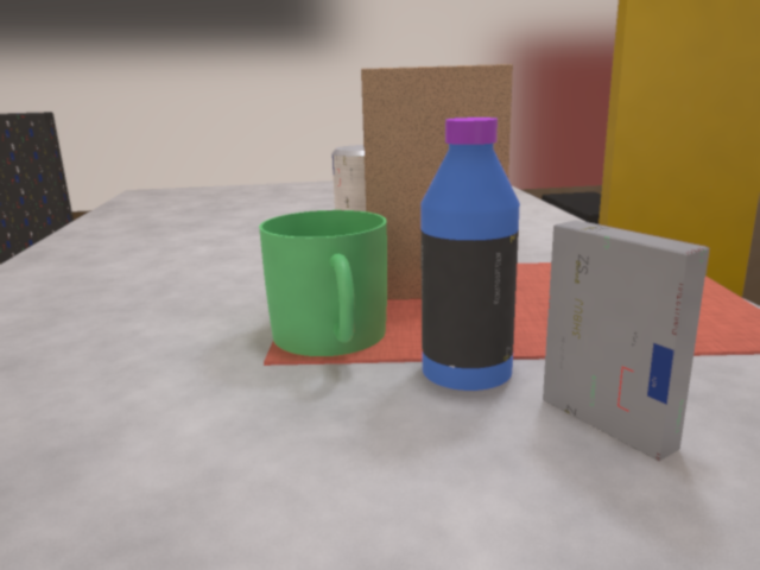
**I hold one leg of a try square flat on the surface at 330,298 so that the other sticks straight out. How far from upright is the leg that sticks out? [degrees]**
88

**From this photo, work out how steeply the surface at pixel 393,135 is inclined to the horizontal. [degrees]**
90

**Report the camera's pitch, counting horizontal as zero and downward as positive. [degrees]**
18

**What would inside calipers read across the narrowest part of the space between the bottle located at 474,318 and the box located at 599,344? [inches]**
1.1

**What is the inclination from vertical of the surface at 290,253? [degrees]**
0

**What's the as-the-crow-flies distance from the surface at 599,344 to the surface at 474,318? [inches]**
2.9

